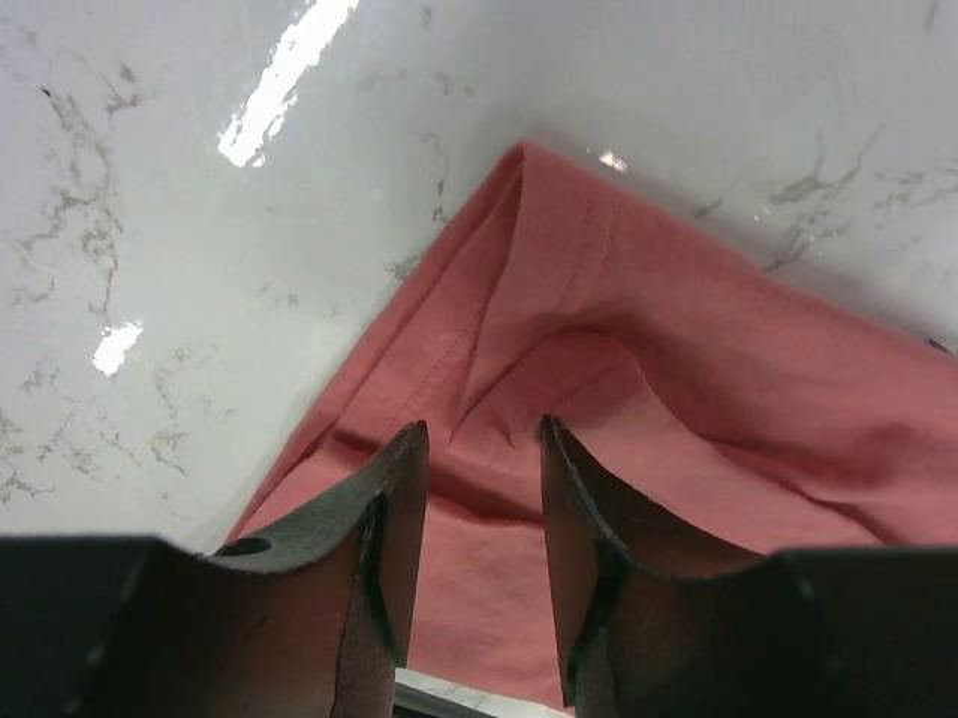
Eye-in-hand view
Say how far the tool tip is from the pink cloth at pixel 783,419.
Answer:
9.4 cm
